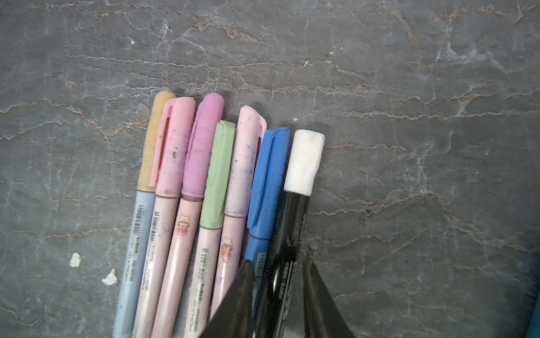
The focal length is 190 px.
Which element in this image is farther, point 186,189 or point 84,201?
point 84,201

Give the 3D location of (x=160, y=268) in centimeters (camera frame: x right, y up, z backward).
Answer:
(-6.7, -5.6, -11.1)

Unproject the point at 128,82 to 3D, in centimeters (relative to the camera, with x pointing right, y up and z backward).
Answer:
(-10.6, 5.5, -13.8)

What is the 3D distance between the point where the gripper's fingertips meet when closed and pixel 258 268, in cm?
1.0

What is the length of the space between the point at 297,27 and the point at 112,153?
0.15m

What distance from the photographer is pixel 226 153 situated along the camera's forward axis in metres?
0.10

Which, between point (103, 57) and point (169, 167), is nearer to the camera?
point (169, 167)

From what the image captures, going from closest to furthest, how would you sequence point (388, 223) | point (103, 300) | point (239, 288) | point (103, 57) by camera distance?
1. point (239, 288)
2. point (388, 223)
3. point (103, 300)
4. point (103, 57)

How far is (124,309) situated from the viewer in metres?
0.11

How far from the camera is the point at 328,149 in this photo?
112 millimetres

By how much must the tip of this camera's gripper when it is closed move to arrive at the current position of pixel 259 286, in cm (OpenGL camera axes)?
(-0.9, -0.9, -0.5)

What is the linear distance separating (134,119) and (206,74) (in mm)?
59

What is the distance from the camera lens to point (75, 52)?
0.486ft

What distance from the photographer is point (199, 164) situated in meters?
0.11

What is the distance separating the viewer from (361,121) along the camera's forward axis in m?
0.11

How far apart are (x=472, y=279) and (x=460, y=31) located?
0.12m

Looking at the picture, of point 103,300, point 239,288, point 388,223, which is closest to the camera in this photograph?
point 239,288

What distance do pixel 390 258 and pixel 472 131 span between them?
7.6 cm

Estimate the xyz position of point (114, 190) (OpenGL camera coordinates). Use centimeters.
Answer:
(-10.9, -1.7, -13.0)

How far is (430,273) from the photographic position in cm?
9.7

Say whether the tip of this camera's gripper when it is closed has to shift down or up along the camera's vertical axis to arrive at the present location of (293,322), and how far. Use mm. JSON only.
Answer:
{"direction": "down", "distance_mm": 30}

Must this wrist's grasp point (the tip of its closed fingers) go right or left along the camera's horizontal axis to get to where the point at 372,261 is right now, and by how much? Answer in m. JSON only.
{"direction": "right", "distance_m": 0.051}

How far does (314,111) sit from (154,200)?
0.11 m

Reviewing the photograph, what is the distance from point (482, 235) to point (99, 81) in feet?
0.84

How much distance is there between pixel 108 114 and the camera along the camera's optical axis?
0.14 m

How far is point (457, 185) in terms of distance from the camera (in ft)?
0.33

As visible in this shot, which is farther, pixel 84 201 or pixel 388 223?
pixel 84 201
